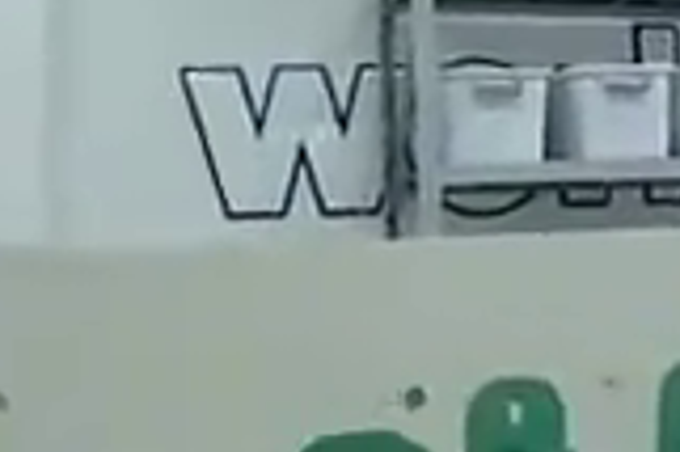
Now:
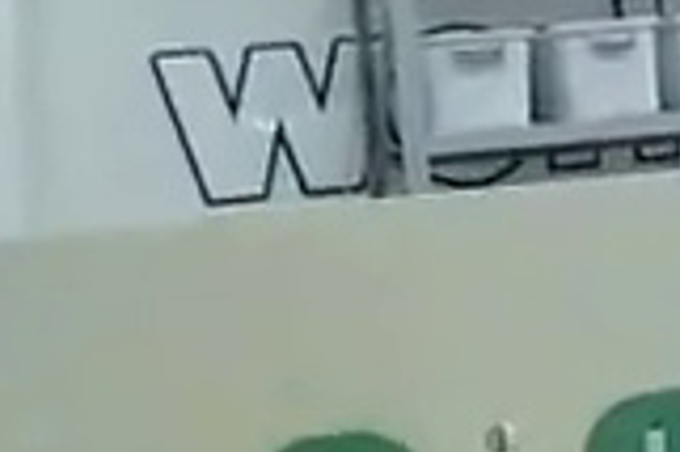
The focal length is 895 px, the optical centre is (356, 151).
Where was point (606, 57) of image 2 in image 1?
[619, 100]
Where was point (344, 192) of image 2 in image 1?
[360, 214]
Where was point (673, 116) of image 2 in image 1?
out of view
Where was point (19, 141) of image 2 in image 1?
[47, 143]
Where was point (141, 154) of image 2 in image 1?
[165, 163]
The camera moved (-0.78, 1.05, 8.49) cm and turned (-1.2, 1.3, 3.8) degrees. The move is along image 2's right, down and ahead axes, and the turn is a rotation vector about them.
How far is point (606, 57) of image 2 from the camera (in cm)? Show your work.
In image 1: (619, 100)
Lens distortion: too large to triangulate
Depth by eye ≈ 211.4 cm
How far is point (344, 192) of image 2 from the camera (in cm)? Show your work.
In image 1: (360, 214)
Lens distortion: small
Corrected for the turn = (360, 214) rotated by (1.2, -1.3, -3.8) degrees = (343, 195)
Disparity in y = 195 - 192 = 3 px, too small to triangulate
Depth by eye ≈ 257.3 cm
